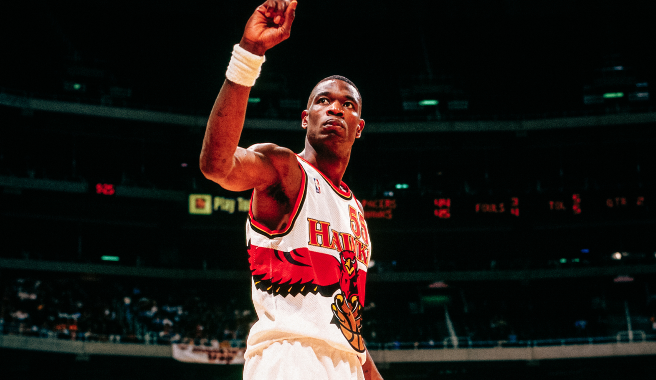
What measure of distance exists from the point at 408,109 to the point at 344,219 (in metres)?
27.4

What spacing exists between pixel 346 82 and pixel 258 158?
0.75 m

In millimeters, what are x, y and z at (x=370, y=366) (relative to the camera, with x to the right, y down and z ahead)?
(211, 871, 3445)

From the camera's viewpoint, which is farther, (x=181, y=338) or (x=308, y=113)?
(x=181, y=338)

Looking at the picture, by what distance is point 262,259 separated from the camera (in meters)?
2.90

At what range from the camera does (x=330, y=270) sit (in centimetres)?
296

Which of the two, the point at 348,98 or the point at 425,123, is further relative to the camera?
the point at 425,123

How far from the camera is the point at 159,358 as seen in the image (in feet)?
77.0

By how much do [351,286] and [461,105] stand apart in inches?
1081

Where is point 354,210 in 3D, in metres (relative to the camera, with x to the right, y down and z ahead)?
(0.13, 0.10, 3.37)

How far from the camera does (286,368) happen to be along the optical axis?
9.10 feet

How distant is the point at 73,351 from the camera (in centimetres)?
2208

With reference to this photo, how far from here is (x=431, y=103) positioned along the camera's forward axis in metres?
29.5

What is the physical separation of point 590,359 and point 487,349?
4.47 meters

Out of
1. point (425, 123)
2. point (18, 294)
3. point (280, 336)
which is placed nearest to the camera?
point (280, 336)

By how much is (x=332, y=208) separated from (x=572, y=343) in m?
23.9

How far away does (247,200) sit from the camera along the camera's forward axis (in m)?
26.7

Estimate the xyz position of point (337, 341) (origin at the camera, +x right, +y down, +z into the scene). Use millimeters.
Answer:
(40, 623, 2869)

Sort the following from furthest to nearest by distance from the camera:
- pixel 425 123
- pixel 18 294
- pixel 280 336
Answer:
pixel 425 123
pixel 18 294
pixel 280 336

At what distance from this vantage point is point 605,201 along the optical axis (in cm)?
2466

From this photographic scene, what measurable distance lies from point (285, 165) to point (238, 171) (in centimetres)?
31

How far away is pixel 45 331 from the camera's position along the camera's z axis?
72.6ft
